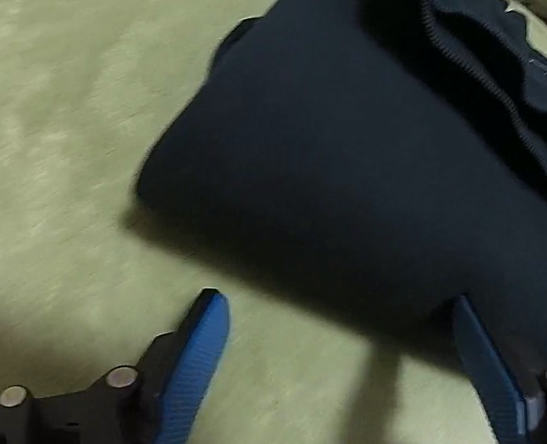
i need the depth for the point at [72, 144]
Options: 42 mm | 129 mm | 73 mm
129 mm

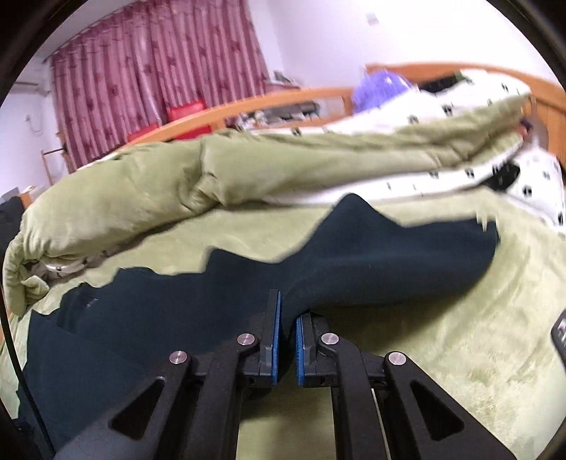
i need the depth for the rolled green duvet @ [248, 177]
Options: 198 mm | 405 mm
405 mm

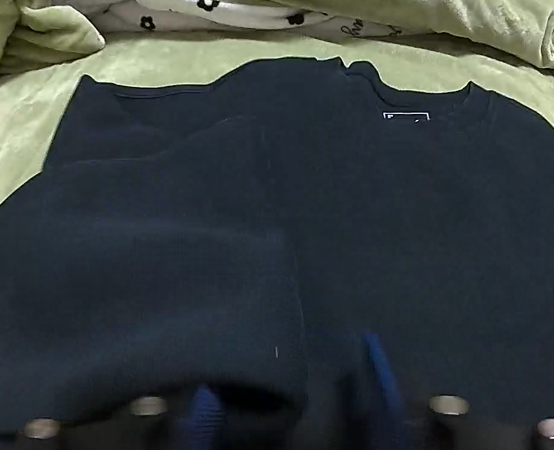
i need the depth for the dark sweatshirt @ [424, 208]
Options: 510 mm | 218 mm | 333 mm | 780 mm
218 mm

